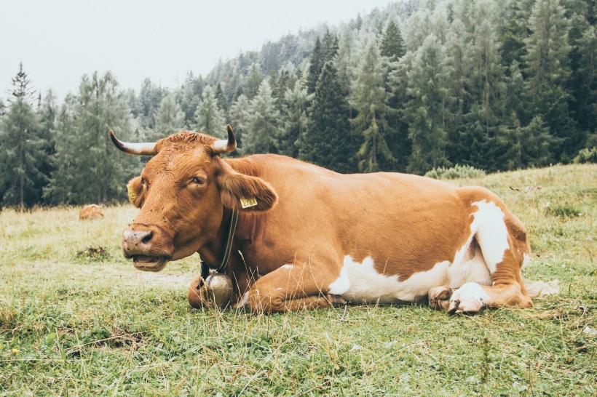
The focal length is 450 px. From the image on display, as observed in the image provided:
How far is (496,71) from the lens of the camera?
45.7 meters

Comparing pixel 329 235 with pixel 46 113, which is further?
pixel 46 113

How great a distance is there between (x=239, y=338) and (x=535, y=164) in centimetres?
4320

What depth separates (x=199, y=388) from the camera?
242cm

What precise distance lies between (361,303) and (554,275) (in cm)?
295

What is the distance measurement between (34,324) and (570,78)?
50.5 m

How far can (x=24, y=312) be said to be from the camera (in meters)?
3.68

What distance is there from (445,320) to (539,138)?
4225 centimetres

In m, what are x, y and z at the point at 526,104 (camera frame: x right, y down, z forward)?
(22.65, -9.36, 44.25)

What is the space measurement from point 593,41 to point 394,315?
4963 centimetres

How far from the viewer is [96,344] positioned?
3.22 meters

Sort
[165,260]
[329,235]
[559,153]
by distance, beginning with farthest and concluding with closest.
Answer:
[559,153] → [329,235] → [165,260]

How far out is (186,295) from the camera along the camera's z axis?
16.9 feet

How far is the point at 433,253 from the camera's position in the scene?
4945mm

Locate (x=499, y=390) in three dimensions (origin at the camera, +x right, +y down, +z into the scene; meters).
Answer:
(1.13, 1.08, 2.51)

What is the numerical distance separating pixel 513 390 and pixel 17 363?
2.98 metres

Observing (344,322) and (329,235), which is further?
(329,235)

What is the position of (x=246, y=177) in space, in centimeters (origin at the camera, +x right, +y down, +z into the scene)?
(-51, -21, 436)

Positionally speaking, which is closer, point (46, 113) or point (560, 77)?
point (560, 77)

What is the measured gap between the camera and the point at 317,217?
465 centimetres

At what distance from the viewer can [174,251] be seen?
390 centimetres

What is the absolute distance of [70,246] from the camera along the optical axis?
9.56 m

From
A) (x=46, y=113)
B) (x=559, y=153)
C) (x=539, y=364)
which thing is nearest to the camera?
(x=539, y=364)
